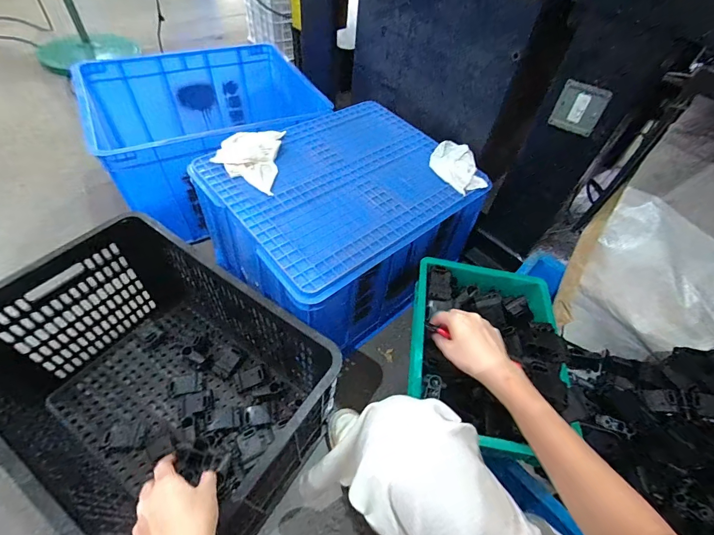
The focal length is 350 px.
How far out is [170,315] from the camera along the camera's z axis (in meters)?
0.938

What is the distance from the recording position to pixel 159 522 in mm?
348

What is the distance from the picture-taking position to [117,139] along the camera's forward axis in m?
1.149

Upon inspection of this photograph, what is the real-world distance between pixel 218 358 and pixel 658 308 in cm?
97.5

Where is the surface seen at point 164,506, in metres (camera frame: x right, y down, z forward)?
(-0.181, 0.226, 0.356)

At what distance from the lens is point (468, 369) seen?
42.6cm

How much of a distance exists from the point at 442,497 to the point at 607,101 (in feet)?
2.177

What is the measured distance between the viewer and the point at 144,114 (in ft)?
3.775

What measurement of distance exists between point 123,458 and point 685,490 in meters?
1.048

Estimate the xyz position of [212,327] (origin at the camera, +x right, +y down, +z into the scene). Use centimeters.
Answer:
(-36.4, 14.9, 92.2)

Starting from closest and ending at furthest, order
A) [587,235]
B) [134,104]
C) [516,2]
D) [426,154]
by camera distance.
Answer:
[516,2], [587,235], [426,154], [134,104]

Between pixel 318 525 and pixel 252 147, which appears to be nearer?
pixel 318 525

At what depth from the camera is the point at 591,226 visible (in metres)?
0.745

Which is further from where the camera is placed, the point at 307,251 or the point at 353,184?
the point at 353,184

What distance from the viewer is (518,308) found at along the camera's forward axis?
0.612 metres

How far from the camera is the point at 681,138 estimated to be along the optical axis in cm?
69.5

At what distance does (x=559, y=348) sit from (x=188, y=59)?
1.293 metres

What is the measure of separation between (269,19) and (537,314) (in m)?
1.770

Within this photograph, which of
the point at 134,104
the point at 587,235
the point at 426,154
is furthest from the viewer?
the point at 134,104

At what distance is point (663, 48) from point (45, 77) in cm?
215.3

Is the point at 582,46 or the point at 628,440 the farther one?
the point at 628,440

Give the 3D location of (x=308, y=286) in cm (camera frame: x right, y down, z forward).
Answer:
(-8.1, 3.2, 61.5)

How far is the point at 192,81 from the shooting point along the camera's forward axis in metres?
1.154
